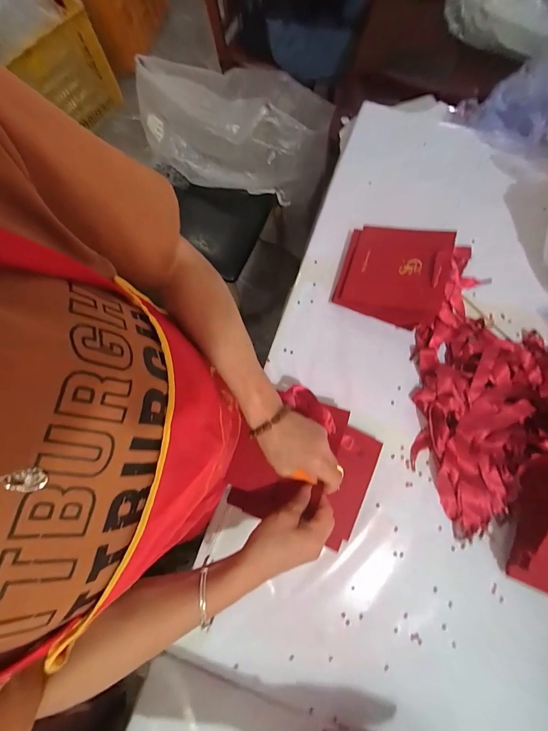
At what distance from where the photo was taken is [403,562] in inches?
16.32

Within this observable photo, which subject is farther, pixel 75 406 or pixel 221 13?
pixel 221 13

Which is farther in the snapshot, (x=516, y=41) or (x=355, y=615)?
(x=516, y=41)

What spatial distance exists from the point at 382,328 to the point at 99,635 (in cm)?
49.1

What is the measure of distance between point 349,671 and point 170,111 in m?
1.346

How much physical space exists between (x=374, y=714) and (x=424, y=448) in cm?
33.0

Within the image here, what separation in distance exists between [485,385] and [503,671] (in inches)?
14.09

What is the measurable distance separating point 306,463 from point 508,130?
70.8cm

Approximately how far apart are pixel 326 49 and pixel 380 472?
4.985 ft

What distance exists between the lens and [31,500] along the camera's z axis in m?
0.137

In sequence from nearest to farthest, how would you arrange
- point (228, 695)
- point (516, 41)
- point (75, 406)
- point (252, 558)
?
point (75, 406) < point (252, 558) < point (228, 695) < point (516, 41)

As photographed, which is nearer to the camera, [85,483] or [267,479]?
[85,483]

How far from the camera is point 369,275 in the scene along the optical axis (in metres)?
0.477

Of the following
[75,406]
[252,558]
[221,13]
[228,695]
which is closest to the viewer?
[75,406]

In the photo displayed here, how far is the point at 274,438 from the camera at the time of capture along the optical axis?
0.330 meters

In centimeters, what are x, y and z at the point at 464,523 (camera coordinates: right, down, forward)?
(25.8, 21.3, 41.0)

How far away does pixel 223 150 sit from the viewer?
942 mm

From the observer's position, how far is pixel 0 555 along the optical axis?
12.8 centimetres

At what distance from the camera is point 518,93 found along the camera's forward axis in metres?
0.552

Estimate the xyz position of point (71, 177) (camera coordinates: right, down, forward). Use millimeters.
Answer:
(-120, -111, 179)

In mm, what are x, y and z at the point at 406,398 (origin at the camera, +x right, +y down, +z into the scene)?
(200, 50, 460)

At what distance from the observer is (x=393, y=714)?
374mm

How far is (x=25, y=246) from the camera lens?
0.139 meters
